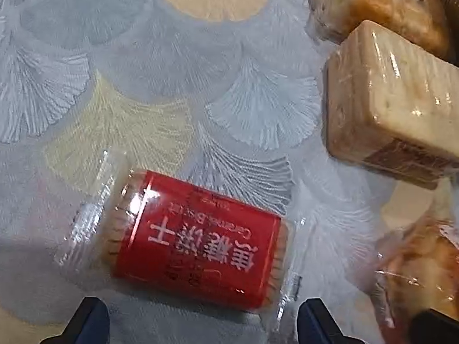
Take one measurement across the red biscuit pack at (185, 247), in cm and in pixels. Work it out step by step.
Actual span ≈ 3.7 cm
Opposite edges: (173, 294), (202, 187)
Span in the image = √((202 - 173)² + (294 - 187)²) = 111 px
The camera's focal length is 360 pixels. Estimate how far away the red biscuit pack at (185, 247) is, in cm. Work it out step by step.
Depth = focal length × actual span / span in the image = 360 × 3.7 / 111 = 12.0 cm
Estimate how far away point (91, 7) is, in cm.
13.4
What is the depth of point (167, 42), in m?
0.14
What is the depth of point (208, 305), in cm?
12.6
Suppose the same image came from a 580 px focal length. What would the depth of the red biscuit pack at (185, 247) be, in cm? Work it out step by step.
Depth = focal length × actual span / span in the image = 580 × 3.7 / 111 = 19.3 cm
